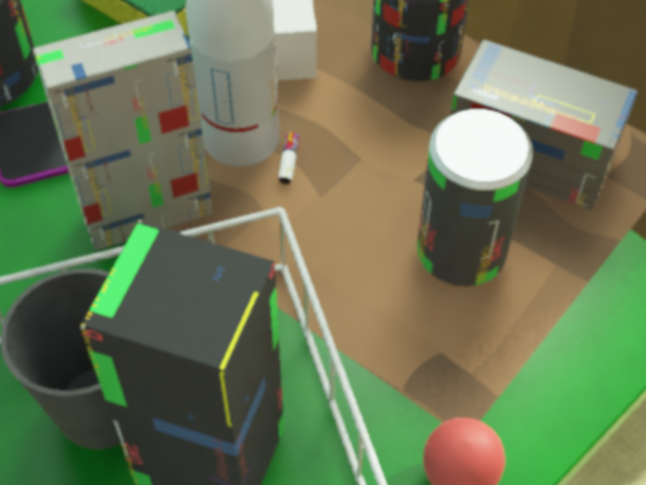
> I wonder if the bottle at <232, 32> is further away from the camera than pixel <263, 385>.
yes
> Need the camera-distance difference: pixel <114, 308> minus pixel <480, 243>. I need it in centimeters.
-19.5 cm
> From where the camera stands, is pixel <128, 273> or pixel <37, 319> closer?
pixel <128, 273>
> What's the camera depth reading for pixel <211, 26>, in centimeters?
73.3 cm
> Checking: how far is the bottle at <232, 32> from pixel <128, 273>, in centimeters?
24.0 cm
